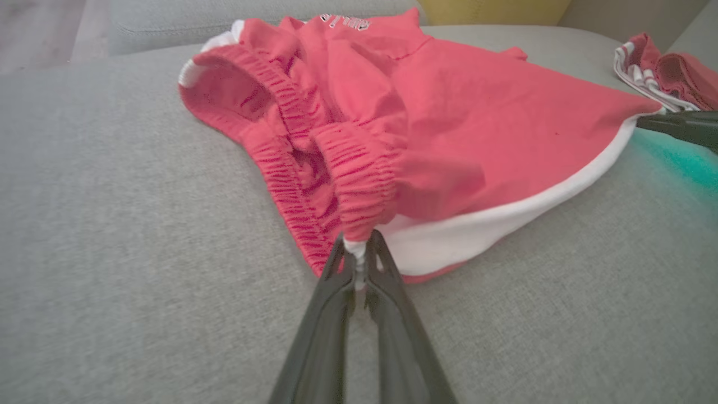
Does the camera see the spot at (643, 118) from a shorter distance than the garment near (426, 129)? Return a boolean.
False
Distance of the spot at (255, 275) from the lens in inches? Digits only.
4.7
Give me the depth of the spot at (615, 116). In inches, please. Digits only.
8.1
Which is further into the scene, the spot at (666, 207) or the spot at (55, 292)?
spot at (666, 207)
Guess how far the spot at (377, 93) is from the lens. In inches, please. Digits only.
5.3
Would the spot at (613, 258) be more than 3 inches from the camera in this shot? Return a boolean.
True
